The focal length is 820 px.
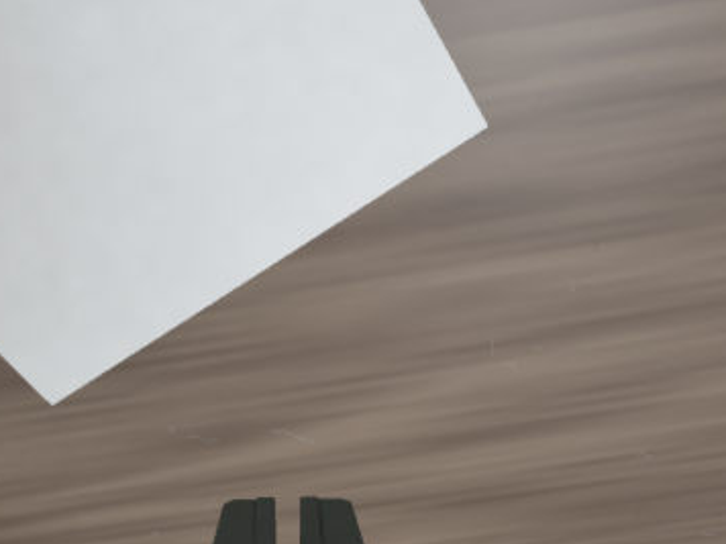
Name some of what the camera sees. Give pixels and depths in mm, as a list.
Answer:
- tile (66, 74): 146 mm

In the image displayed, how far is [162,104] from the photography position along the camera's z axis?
15.1 centimetres

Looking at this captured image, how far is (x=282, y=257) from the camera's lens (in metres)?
0.166

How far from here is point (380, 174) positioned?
162 millimetres

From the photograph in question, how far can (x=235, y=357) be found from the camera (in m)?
0.181

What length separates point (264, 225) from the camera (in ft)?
0.534

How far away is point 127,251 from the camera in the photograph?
161mm

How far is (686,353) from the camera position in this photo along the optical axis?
195 millimetres

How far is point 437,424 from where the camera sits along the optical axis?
0.642 feet
